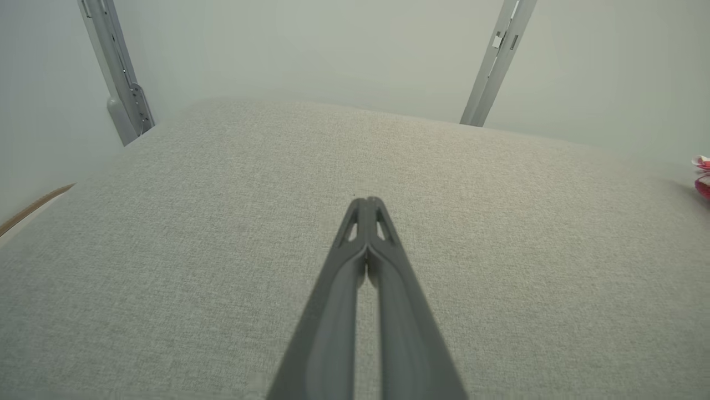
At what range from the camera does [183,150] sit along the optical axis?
0.33 m

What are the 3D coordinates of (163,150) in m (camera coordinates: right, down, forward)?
(-0.241, -0.048, 0.331)

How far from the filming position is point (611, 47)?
0.64 meters

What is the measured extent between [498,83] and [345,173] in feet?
2.08

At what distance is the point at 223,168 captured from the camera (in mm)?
305

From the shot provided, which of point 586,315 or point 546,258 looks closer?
point 586,315

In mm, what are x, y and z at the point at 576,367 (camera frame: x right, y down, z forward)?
(163, 132, 189)

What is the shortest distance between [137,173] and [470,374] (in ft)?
1.22

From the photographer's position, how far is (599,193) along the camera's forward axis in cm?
34.7

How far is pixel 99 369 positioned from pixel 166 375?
44mm

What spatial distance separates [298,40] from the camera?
69.3 centimetres

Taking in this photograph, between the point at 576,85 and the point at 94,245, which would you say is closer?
the point at 94,245

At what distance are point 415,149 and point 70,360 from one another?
0.38 metres

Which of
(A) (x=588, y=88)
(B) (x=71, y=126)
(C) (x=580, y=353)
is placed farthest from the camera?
(A) (x=588, y=88)

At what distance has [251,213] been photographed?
10.11 inches

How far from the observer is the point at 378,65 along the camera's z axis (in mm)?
719

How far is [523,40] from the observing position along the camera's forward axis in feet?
2.17

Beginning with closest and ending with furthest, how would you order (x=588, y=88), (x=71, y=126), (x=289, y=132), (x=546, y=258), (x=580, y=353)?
(x=580, y=353)
(x=546, y=258)
(x=289, y=132)
(x=71, y=126)
(x=588, y=88)

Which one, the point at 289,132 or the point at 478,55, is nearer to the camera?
the point at 289,132

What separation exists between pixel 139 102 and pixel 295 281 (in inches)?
37.29

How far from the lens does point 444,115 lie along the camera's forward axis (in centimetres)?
79.1

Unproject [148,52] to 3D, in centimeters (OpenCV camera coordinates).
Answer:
(-58.8, -38.6, 73.4)

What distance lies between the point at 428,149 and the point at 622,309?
0.26 metres
